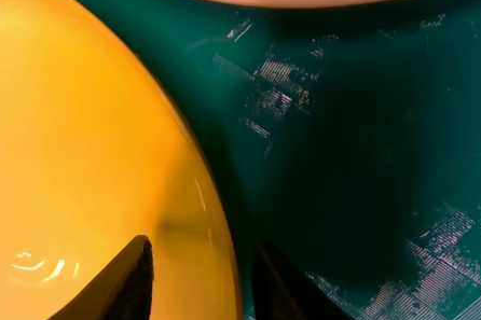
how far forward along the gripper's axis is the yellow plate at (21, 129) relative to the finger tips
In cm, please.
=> 4.2 centimetres
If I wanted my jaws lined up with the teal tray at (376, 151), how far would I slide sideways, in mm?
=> right: 45 millimetres
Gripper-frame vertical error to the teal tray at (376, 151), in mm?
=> up: 29 millimetres
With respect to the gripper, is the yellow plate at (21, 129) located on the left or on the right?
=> left
